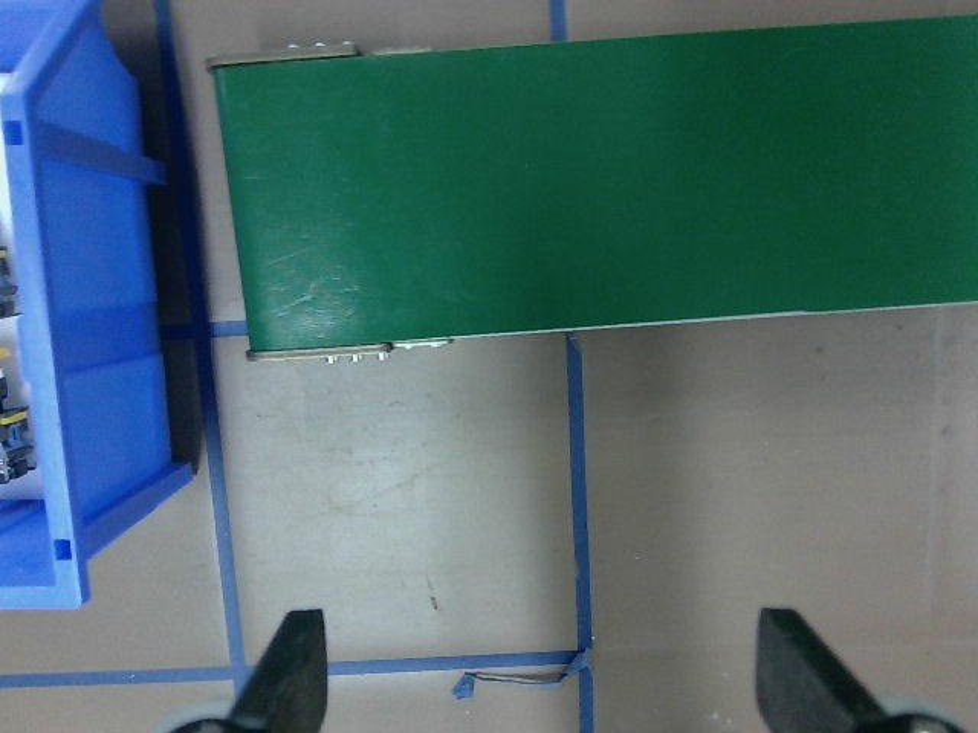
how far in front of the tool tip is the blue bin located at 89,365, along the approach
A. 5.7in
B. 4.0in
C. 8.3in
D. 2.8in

C

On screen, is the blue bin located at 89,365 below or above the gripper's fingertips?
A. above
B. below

A

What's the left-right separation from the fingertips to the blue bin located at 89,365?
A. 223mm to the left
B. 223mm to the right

A

